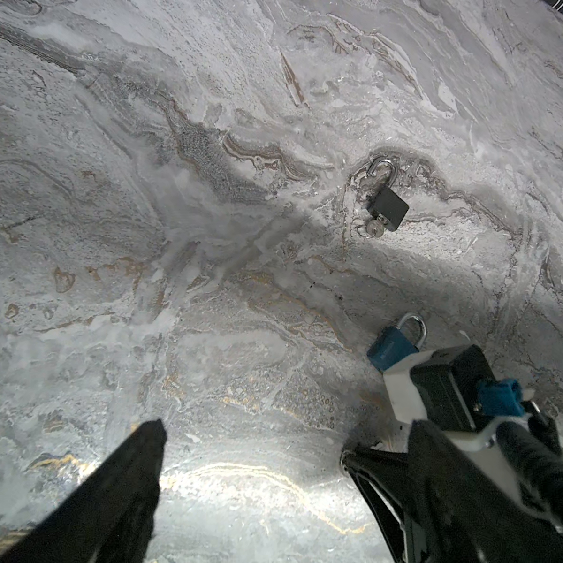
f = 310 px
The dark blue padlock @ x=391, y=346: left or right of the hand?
Right
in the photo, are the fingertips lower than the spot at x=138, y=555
No
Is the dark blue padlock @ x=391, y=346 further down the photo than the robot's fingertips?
No
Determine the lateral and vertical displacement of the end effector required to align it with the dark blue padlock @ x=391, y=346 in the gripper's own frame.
Right by 9.1 cm / down by 9.3 cm
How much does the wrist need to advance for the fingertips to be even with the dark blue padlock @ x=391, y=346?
Approximately 15.0 cm
